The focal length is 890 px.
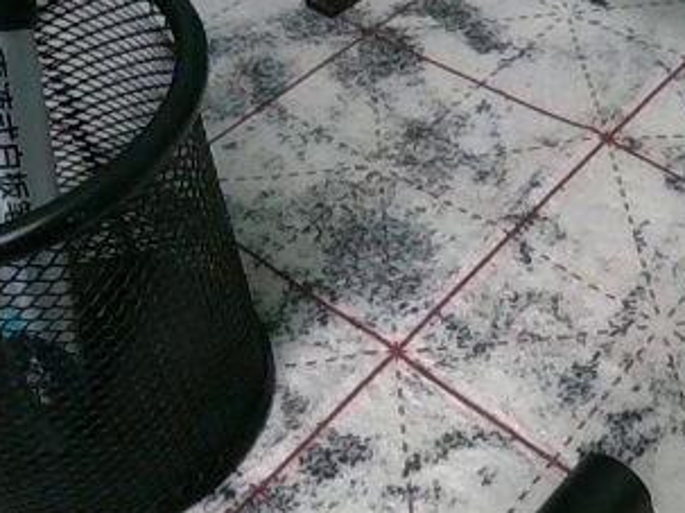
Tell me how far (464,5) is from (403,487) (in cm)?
19.0

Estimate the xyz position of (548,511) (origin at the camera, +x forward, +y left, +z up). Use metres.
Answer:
(0.180, -0.043, -0.054)

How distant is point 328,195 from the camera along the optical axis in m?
0.269

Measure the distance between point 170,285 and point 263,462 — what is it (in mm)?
62

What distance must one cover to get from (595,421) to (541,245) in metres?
0.058

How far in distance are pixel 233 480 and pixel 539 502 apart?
2.82 inches

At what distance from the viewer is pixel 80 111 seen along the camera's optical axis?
0.216 m

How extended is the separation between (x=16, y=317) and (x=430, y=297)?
0.118 m

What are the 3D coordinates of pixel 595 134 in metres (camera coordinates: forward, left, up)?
(0.274, -0.079, 0.038)

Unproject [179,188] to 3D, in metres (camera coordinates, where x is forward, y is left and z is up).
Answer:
(0.165, 0.028, 0.012)

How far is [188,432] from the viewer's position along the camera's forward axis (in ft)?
0.637

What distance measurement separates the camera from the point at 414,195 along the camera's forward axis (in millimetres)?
266

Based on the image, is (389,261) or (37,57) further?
(389,261)

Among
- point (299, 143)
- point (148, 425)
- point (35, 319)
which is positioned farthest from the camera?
point (299, 143)

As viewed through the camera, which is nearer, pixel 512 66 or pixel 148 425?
pixel 148 425

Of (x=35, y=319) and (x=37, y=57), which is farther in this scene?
(x=37, y=57)

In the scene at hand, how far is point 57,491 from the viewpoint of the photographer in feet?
0.611

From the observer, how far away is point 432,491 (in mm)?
202

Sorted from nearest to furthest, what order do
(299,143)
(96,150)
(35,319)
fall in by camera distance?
(35,319) < (96,150) < (299,143)

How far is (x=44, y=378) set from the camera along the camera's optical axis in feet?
0.530

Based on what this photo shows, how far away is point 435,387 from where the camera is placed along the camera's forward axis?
0.221 metres

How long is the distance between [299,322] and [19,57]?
92 mm

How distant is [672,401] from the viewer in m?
0.209
